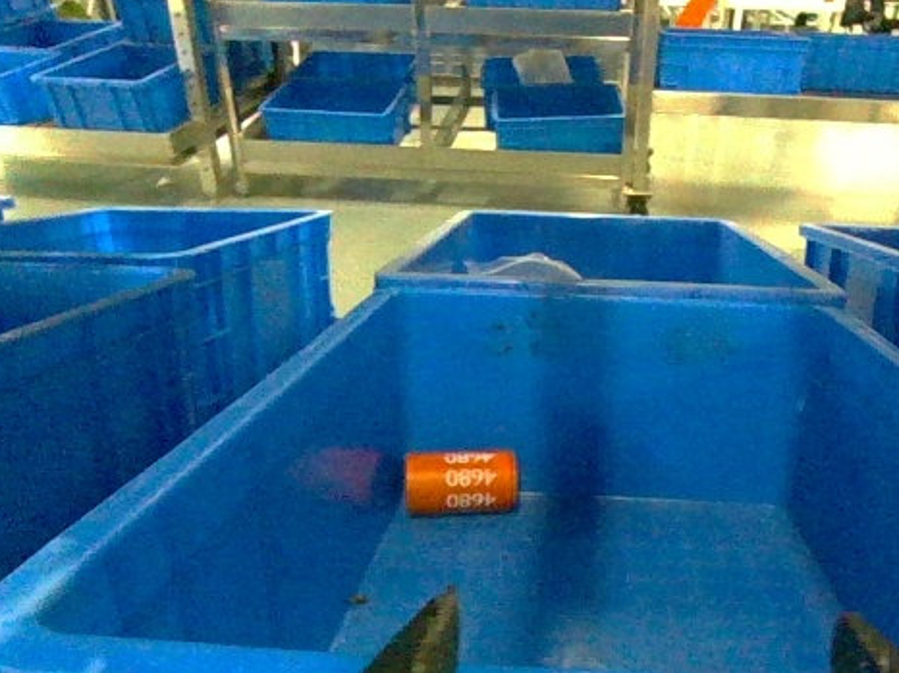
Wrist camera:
(1) need width of the orange cap at <462, 481>
Solution: roughly 4.4 centimeters
(2) how long is the thing, the orange cap at <462, 481>
Solution: roughly 8.0 centimeters
(3) In this picture, how far from the camera is the orange cap at <462, 481>?
Solution: roughly 55.0 centimeters
